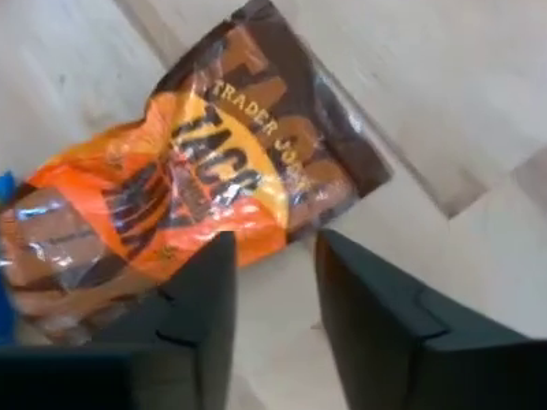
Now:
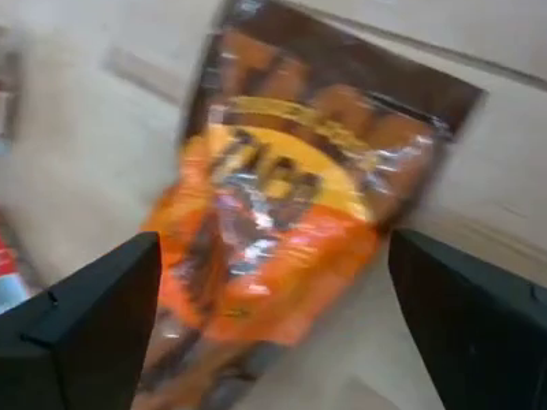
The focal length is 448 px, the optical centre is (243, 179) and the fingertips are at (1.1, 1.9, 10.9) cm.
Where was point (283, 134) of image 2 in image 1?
[247, 131]
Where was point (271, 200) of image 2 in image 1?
[217, 178]
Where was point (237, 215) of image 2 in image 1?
[188, 178]
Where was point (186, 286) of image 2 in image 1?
[115, 214]
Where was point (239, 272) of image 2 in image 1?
[177, 224]
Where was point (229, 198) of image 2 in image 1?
[185, 161]
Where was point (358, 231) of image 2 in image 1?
[276, 230]
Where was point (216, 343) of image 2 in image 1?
[138, 272]
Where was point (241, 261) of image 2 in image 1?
[180, 216]
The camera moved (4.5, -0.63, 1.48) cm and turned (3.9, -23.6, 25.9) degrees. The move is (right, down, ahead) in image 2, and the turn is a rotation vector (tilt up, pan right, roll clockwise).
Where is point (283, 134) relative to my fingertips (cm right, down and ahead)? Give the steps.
In image 1: (247, 131)
Lens distortion: small
Corrected for the turn = (247, 131) rotated by (-3.9, 23.6, -25.9) degrees = (419, 118)
Parallax in x = 419 - 283 = 136 px
Pixels from centre = 419 - 243 = 176 px
Depth = (focal length * move right - pixels from centre * move ahead) / parallax = (448 * 4.5 - 176 * 1.48) / 136 = (2016 - 260.48) / 136 = 1755.52 / 136 = 12.9 cm
Right of the camera = (x - centre x) * depth / focal length = (283 - 243) * 12.9 / 448 = 1.2 cm
Down from the camera = (y - centre y) * depth / focal length = (134 - 179) * 12.9 / 448 = -1.3 cm
From the fingertips = (right, down, depth) - fingertips = (1.2, -1.3, 12.9) - (1.1, 1.9, 10.9) = (0.1, -3.2, 2.0) cm
Would closing now pinch that exact spot? no
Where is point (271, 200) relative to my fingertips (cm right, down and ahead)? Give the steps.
In image 1: (217, 178)
Lens distortion: small
Corrected for the turn = (217, 178) rotated by (-3.9, 23.6, -25.9) degrees = (412, 178)
Parallax in x = 412 - 271 = 141 px
Pixels from centre = 412 - 243 = 169 px
Depth = (focal length * move right - pixels from centre * move ahead) / parallax = (448 * 4.5 - 169 * 1.48) / 141 = (2016 - 250.12) / 141 = 1765.88 / 141 = 12.5 cm
Right of the camera = (x - centre x) * depth / focal length = (271 - 243) * 12.5 / 448 = 0.8 cm
Down from the camera = (y - centre y) * depth / focal length = (200 - 179) * 12.5 / 448 = 0.6 cm
From the fingertips = (right, down, depth) - fingertips = (0.8, 0.6, 12.5) - (1.1, 1.9, 10.9) = (-0.3, -1.3, 1.6) cm
Would closing now pinch that exact spot? no
